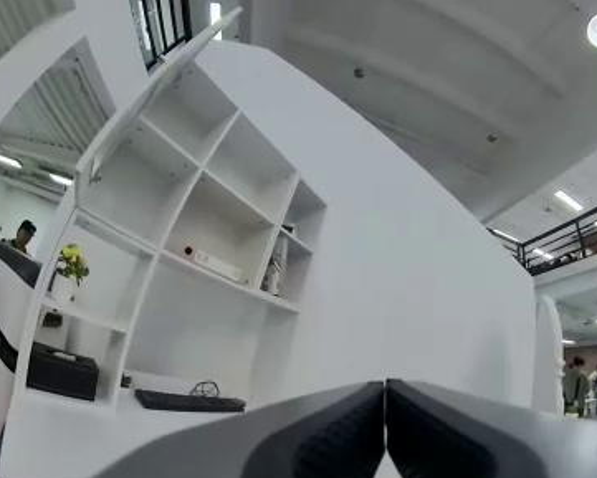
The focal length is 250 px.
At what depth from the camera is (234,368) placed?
1230 millimetres

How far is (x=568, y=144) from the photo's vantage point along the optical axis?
2943 millimetres

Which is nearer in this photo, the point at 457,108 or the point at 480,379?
the point at 480,379

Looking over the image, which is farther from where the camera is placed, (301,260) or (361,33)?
(361,33)

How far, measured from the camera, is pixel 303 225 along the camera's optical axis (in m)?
1.496

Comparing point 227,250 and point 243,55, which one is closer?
point 227,250

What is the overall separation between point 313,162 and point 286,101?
0.743 m

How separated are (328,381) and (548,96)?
6.116 m

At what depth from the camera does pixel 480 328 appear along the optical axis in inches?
54.25

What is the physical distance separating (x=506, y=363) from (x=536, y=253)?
12.717 ft

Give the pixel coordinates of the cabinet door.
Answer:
[191, 45]

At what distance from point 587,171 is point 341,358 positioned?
21.222 feet

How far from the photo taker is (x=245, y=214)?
1.142 meters

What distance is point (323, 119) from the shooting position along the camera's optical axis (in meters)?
2.069

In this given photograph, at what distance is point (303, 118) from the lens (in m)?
2.028

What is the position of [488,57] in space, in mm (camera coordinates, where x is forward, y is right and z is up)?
(3121, 3049, 3451)

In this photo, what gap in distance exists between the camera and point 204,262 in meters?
0.901

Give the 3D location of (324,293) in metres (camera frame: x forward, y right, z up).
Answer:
(1.305, 0.132, -0.287)
